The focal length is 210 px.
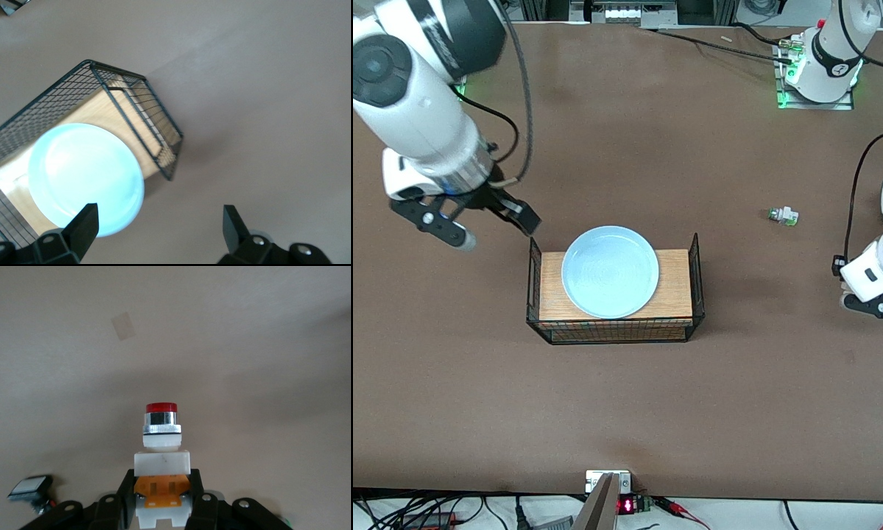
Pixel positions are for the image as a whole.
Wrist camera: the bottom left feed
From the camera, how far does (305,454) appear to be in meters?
0.29

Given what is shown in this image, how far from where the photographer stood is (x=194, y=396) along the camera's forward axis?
0.28 meters

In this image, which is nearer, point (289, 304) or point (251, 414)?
point (289, 304)

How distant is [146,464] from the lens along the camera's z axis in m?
0.14

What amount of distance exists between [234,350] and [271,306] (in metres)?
0.07

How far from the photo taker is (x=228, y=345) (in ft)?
0.86

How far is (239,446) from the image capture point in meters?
0.30

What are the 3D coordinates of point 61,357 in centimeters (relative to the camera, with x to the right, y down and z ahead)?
(-15.4, -5.7, 27.9)

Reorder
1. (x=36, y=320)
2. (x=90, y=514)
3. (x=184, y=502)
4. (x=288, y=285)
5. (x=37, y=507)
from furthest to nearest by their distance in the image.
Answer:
(x=37, y=507) → (x=36, y=320) → (x=288, y=285) → (x=184, y=502) → (x=90, y=514)

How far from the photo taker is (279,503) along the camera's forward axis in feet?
1.04

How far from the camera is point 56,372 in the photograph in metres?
0.29

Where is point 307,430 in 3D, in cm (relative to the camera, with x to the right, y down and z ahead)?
(17.6, 4.0, 28.4)

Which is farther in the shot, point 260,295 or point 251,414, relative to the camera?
point 251,414

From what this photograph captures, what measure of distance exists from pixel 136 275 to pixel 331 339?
243mm

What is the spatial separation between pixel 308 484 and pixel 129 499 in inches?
11.31

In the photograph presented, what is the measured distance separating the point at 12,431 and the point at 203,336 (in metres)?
0.31

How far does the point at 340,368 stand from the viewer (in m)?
0.26
